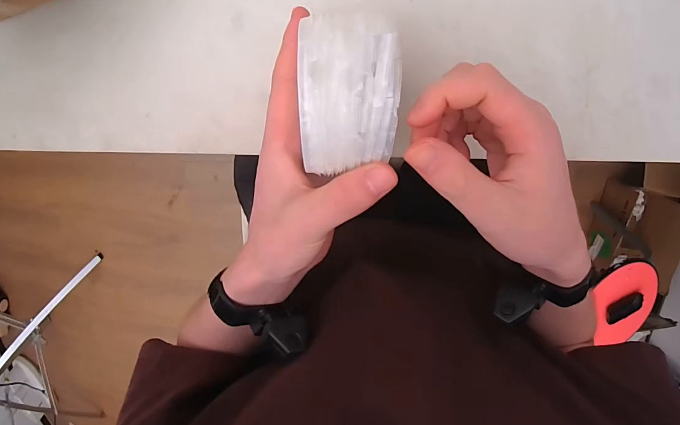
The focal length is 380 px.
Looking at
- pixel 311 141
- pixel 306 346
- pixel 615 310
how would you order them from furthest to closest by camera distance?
1. pixel 615 310
2. pixel 306 346
3. pixel 311 141

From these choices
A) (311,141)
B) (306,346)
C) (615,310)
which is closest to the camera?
(311,141)

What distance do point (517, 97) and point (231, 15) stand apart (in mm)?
234

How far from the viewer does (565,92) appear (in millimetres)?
285

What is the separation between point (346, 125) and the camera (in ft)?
0.566

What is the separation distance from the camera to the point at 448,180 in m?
0.177

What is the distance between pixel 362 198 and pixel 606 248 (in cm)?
116.8

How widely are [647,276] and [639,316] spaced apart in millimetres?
117

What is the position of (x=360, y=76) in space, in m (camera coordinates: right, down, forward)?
(0.008, -0.061, 0.162)

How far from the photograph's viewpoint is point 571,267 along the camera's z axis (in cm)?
21.2

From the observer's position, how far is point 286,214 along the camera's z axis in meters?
0.221

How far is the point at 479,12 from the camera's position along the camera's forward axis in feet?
0.868

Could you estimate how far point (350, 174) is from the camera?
0.637ft

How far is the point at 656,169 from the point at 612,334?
528 millimetres

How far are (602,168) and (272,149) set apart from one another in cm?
123.7

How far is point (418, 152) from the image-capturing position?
17.2cm

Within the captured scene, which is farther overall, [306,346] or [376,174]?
[306,346]

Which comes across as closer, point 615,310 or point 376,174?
point 376,174

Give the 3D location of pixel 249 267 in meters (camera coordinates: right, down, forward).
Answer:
(-0.064, 0.039, 0.259)

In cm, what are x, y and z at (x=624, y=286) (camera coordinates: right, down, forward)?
(65.3, 20.4, 69.7)

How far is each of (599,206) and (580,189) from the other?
9.7 centimetres

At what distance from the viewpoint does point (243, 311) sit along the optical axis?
30.0cm
